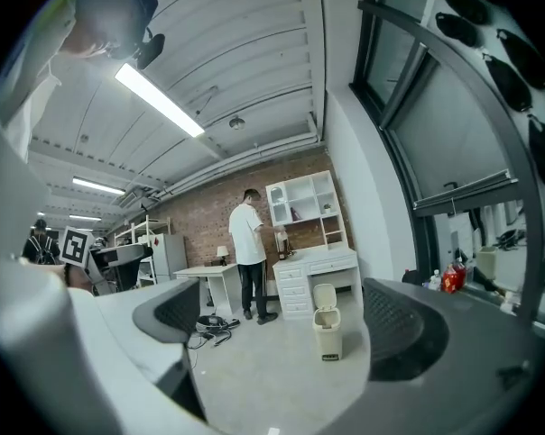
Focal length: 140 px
Which object lies further away from the lens, the spot at pixel (207,97) or the spot at pixel (253,156)?
=> the spot at pixel (253,156)
Tell me the distance from the viewpoint to the spot at pixel (286,167). Use m.
=> about 2.39 metres
Which one is farther, camera-wise: the spot at pixel (278,299) or the spot at pixel (193,104)?
=> the spot at pixel (278,299)
How far away from the viewer does the bin at (326,334) sit, in m?
=> about 0.78 metres
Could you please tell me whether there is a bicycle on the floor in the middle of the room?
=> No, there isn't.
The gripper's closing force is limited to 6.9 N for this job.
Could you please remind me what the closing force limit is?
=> 6.9 N
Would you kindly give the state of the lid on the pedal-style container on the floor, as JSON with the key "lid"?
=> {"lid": "open"}
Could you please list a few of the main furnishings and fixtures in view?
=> Desks, shelves, ceiling lights, window
